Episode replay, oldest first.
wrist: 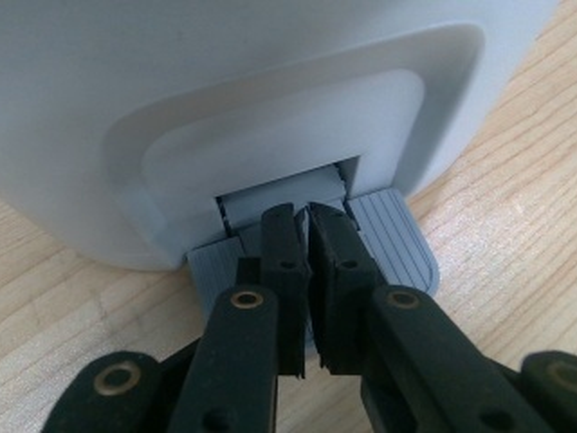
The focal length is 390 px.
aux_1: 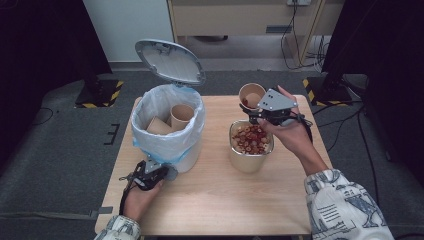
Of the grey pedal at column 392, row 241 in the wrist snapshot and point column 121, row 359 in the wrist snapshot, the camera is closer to point column 121, row 359 in the wrist snapshot.
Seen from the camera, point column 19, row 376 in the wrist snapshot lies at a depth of 11.0 cm.
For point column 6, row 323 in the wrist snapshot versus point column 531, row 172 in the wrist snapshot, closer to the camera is point column 6, row 323 in the wrist snapshot.
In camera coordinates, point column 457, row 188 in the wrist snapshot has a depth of 14.1 cm.
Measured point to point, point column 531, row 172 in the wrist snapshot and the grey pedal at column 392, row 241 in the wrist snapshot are 7.8 cm apart.
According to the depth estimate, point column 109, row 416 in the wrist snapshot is 4.9 cm from the camera.
